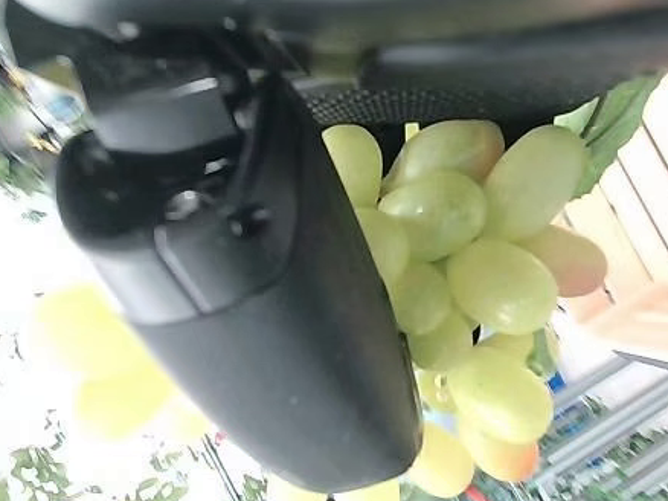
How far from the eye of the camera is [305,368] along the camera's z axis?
0.07 meters

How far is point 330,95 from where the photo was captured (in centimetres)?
8.6

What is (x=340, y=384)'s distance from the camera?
0.08 metres

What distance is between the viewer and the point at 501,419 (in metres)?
0.10

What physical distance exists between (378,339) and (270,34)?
0.05m

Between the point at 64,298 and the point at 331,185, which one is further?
the point at 64,298

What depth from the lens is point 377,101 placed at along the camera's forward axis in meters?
0.09

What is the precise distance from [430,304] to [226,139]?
0.195 ft

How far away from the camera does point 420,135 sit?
4.27 inches

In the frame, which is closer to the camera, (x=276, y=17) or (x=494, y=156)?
(x=276, y=17)

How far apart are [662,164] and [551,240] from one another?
47.4cm

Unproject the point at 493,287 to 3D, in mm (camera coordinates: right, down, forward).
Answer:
(35, 8, 99)

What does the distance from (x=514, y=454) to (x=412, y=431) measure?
3.3cm

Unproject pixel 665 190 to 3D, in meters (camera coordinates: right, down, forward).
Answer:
(0.369, -0.068, 0.479)

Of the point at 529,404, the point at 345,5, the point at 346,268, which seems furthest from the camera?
the point at 529,404

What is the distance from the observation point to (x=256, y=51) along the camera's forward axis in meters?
0.06

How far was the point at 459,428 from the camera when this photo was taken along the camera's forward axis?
10.4 cm

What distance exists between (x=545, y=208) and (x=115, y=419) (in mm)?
106

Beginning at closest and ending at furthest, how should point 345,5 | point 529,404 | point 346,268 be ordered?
point 345,5, point 346,268, point 529,404

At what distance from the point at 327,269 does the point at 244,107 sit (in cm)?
2.5

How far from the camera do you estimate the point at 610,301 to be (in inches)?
22.66

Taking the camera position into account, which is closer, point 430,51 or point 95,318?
point 430,51

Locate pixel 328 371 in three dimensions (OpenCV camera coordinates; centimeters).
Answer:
(-0.1, 2.0, 7.5)
